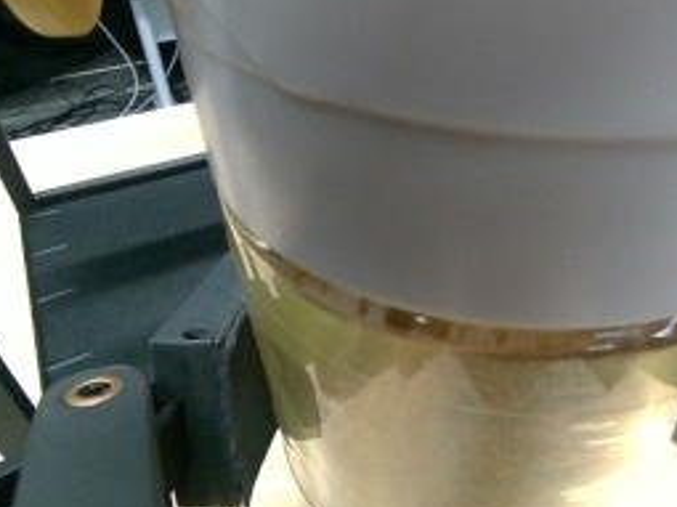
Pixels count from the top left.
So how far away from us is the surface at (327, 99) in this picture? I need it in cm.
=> 4.4 cm
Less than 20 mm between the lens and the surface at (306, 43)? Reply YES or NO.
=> NO
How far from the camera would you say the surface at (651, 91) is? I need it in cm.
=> 3.6 cm
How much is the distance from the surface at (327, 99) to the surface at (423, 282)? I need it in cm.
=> 1.8 cm
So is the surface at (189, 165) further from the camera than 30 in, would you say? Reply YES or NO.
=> NO
